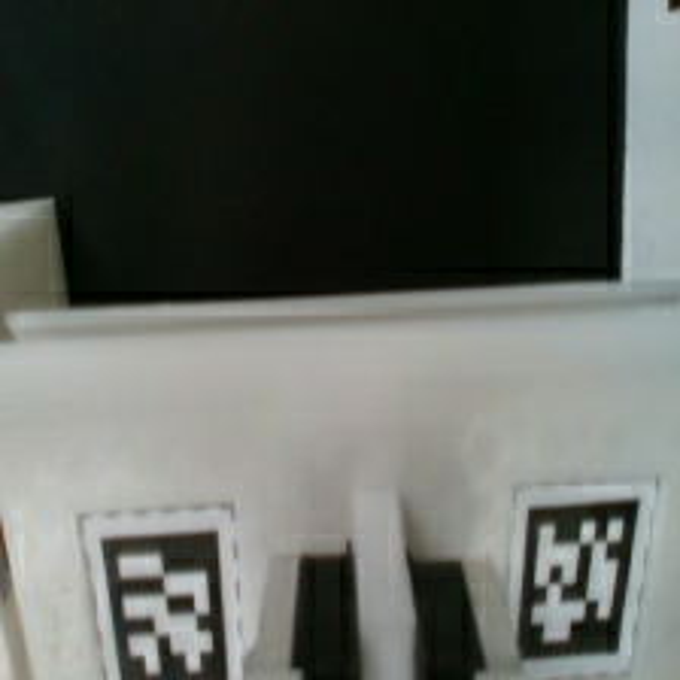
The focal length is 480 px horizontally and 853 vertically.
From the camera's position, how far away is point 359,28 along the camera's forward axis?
0.414ft

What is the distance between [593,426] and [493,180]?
0.046 metres

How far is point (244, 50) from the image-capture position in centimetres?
12.6

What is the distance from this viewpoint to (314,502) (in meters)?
0.113

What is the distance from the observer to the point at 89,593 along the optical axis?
118 millimetres

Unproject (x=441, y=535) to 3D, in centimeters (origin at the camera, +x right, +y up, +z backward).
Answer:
(2.3, -2.7, -11.6)

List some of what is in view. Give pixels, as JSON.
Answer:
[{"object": "thin white ridge", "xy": [380, 593]}]

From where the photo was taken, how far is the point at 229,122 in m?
0.130

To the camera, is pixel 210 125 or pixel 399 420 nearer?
pixel 399 420

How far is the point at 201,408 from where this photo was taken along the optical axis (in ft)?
0.353

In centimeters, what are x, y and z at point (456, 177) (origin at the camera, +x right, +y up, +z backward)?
(3.1, 2.5, -13.5)

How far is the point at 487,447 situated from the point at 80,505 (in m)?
0.095

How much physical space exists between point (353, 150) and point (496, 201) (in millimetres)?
42

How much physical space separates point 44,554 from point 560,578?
4.95 inches

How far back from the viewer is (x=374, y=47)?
0.127 m

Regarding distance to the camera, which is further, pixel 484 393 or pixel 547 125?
pixel 547 125

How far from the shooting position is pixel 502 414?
0.360 ft
